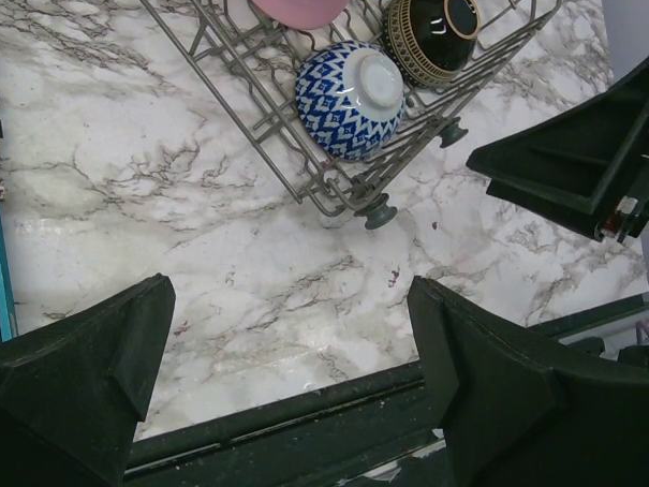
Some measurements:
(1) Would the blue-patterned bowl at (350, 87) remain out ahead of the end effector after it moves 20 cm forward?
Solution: yes
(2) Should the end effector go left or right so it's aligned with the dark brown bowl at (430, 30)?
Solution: right
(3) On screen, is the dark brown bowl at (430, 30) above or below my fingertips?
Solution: above
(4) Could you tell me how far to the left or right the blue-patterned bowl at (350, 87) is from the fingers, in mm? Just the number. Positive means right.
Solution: +43
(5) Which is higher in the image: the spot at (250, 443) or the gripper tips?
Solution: the gripper tips
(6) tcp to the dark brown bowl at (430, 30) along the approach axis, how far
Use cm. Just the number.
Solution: 34.9
